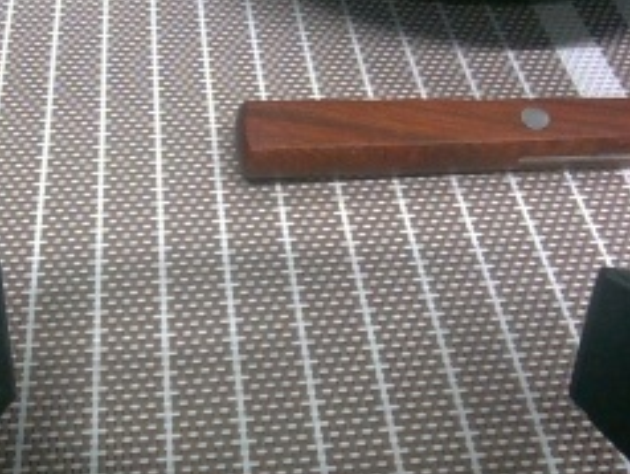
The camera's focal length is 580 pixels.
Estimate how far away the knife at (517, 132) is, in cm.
12.1
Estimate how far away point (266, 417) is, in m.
0.102
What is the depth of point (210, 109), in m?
0.138
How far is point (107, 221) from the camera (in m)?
0.122
